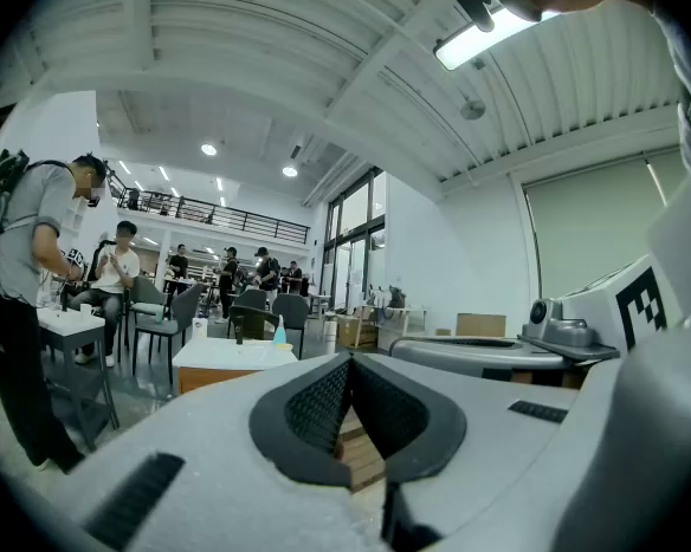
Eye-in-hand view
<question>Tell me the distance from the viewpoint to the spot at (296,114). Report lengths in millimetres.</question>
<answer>Roughly 1200 mm</answer>
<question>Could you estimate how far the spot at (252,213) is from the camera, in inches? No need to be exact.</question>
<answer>Roughly 238 in</answer>
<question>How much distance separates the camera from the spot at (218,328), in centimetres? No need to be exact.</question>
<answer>Roughly 284 cm</answer>
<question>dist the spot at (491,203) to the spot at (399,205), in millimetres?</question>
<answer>Roughly 1741 mm</answer>
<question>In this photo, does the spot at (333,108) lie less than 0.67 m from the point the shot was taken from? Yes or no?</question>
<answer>No</answer>
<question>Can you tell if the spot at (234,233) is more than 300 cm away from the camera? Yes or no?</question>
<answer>Yes</answer>
